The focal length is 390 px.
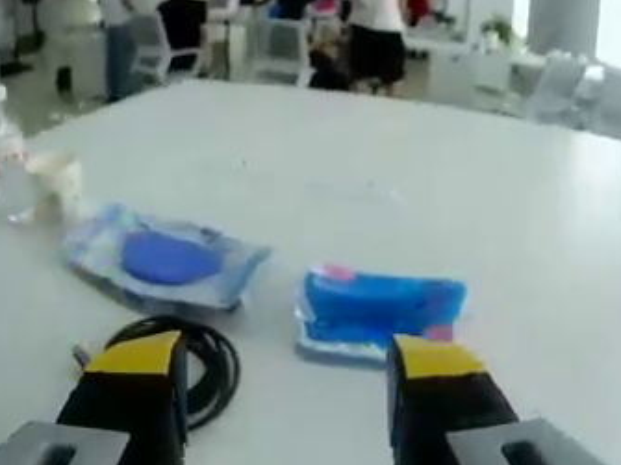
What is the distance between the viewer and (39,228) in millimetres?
403

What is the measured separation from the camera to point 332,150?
2.207ft

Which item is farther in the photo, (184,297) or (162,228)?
(162,228)

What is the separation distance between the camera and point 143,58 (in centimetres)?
272.0

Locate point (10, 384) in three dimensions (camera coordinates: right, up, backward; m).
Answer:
(-0.224, -0.130, -0.222)

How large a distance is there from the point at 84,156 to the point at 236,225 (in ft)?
1.194

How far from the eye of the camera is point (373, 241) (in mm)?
437

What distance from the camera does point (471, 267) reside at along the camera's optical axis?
0.398m

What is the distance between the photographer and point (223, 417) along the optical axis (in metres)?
0.242

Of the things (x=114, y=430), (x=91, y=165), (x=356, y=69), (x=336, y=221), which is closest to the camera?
(x=114, y=430)

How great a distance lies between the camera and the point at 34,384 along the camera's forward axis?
23.0cm

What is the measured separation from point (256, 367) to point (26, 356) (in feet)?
0.624

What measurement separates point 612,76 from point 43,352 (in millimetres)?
2653

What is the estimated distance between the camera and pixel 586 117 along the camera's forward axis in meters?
1.947

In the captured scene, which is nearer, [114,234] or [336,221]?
[114,234]

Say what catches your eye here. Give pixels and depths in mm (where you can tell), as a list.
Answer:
- bag [169, 260]: 366 mm
- bottle [0, 152]: 358 mm
- packet [375, 301]: 306 mm
- cable [227, 375]

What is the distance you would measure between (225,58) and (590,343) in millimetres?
3882

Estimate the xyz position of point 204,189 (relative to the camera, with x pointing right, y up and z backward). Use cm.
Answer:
(-14.4, 5.7, -52.2)
